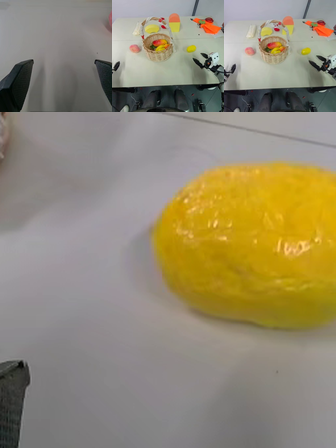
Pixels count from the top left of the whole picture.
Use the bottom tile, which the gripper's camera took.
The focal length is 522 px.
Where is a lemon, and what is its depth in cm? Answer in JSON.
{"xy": [274, 243], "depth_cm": 15.5}
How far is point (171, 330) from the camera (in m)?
0.18
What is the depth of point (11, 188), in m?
0.25
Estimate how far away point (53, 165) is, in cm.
26.7
